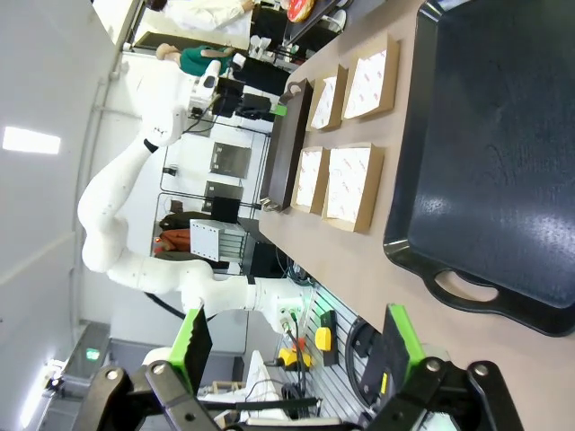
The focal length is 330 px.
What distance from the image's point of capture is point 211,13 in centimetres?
191.5

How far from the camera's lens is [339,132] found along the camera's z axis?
66.9 cm

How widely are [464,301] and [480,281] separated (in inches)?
1.26

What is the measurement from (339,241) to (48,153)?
3.128 meters

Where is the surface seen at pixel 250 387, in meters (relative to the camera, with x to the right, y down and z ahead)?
(-0.152, 0.656, 1.183)

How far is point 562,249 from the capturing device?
20.4 centimetres

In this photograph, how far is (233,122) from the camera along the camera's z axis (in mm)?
4273

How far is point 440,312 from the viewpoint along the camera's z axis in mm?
338

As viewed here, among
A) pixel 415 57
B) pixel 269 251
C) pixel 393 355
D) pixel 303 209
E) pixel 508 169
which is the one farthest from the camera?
pixel 269 251

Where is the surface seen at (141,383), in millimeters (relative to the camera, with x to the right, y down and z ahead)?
(-46, 50, 86)

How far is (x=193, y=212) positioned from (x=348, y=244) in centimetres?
366.0

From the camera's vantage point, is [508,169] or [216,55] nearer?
[508,169]

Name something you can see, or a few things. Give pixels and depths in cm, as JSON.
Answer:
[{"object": "black tray", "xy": [503, 161], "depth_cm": 27.7}]

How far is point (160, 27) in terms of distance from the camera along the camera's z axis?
3.942m

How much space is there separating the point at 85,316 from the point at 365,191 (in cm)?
487.0

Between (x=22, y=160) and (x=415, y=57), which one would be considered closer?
(x=415, y=57)

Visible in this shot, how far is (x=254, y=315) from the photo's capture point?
14.325ft

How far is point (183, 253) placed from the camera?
3960 mm
